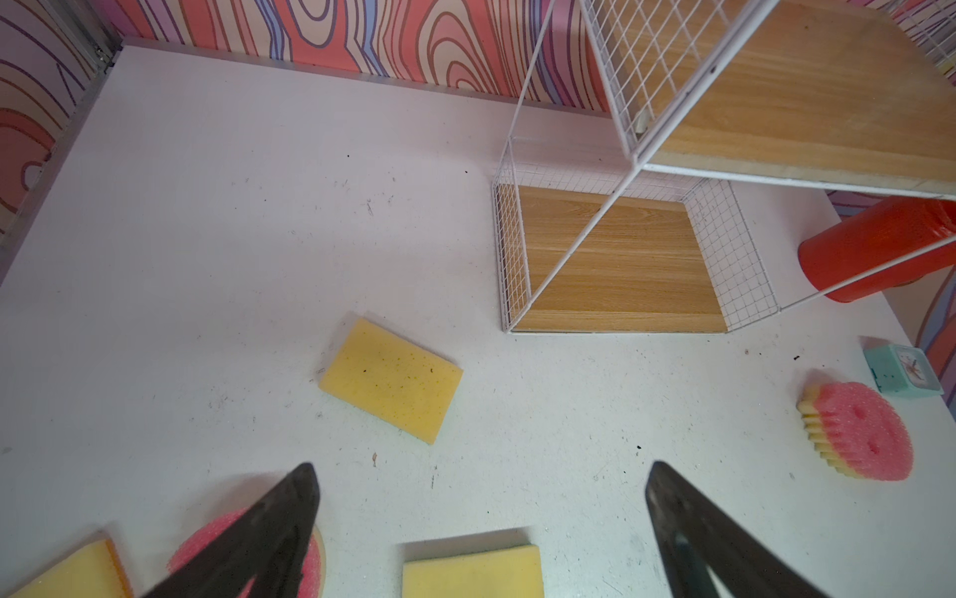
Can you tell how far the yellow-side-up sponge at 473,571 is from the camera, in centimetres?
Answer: 26.7 cm
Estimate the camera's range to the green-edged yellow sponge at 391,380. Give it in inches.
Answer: 12.2 in
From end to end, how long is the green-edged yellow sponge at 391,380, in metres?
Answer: 0.132 m
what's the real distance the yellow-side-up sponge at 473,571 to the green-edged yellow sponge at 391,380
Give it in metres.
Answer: 0.159 m
